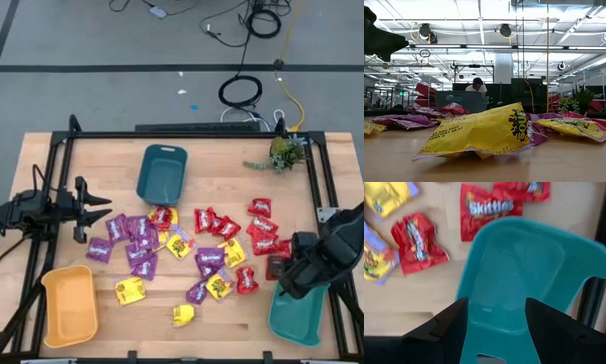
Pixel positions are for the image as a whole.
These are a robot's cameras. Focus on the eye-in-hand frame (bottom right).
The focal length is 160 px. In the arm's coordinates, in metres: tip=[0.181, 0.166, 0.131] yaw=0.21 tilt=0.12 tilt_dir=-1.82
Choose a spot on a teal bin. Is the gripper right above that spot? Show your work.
Teal bin: at (522, 268)
Going straight down, the gripper lands at: (494, 244)
Offset right in the image ≈ 0.043 m
Offset up in the image ≈ -0.035 m
Image right, in the arm's axes = (cos(yaw), sin(yaw)) = (cos(0.21), sin(0.21)) = (0.978, 0.208)
Image up, in the arm's axes = (-sin(yaw), cos(yaw)) = (-0.208, 0.978)
Move = offset right × image right + offset up × image up = 0.043 × (0.978, 0.208) + (-0.035) × (-0.208, 0.978) = (0.049, -0.025) m
Target = tip + move = (0.181, 0.166) + (0.049, -0.025) = (0.230, 0.141) m
Length of the move = √(0.049² + (-0.025)²) = 0.055 m
Lined up (within 0.02 m)? 0.055 ≥ 0.02, so no
